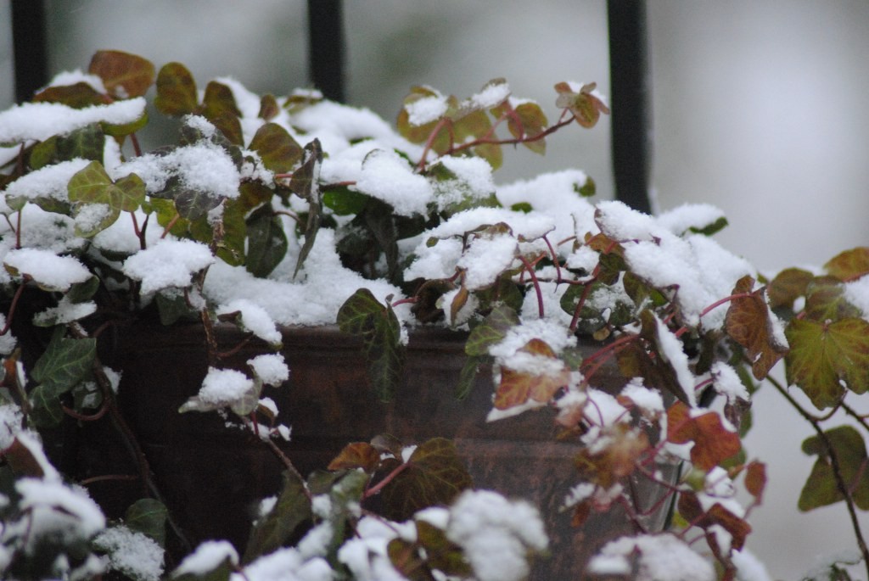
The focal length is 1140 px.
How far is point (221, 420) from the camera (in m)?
0.612
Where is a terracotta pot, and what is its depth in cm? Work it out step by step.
Position in the image: (341, 416)
Endpoints: (120, 399), (672, 473)
Apparent span = √((672 − 120)² + (473 − 399)²) = 557 px
Real span ≈ 29.8 cm
Depth = focal length × real span ÷ apparent span = 1140 × 29.8 ÷ 557 = 61.0 cm
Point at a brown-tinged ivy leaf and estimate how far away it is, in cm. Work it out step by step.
Position in the image: (754, 327)
Endpoints: (738, 280), (768, 372)
Apparent span = √((768 − 738)² + (372 − 280)²) = 97 px
Real span ≈ 4.8 cm
Depth = focal length × real span ÷ apparent span = 1140 × 4.8 ÷ 97 = 56.4 cm
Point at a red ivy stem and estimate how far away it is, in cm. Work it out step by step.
Position in the image: (535, 284)
Endpoints: (520, 254), (544, 315)
Apparent span = √((544 − 520)² + (315 − 254)²) = 66 px
Real span ≈ 3.2 cm
Depth = focal length × real span ÷ apparent span = 1140 × 3.2 ÷ 66 = 55.3 cm
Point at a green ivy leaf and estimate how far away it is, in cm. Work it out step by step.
Position in the image: (309, 192)
Endpoints: (294, 276), (312, 141)
Apparent span = √((312 − 294)² + (276 − 141)²) = 136 px
Real span ≈ 7.1 cm
Depth = focal length × real span ÷ apparent span = 1140 × 7.1 ÷ 136 = 59.5 cm
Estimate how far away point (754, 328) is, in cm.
56.5
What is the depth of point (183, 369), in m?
0.614
